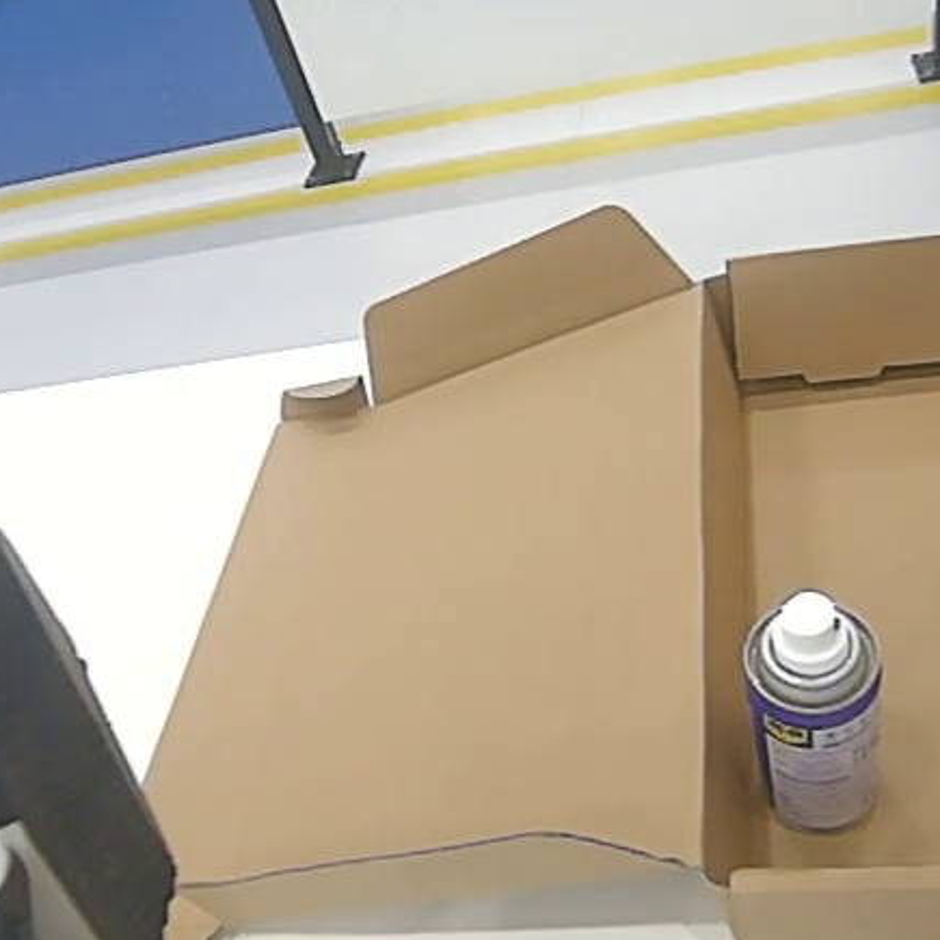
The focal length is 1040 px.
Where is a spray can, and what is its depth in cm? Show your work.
Position in the image: (811, 664)
Edge pixels: (750, 710), (876, 710)
Span in the image = 876 - 750 = 126 px
Actual span ≈ 4.0 cm
Depth = focal length × actual span / span in the image = 1040 × 4.0 / 126 = 33.0 cm
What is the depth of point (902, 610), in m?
0.445
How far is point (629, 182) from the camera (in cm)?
217.7
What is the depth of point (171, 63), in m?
2.439
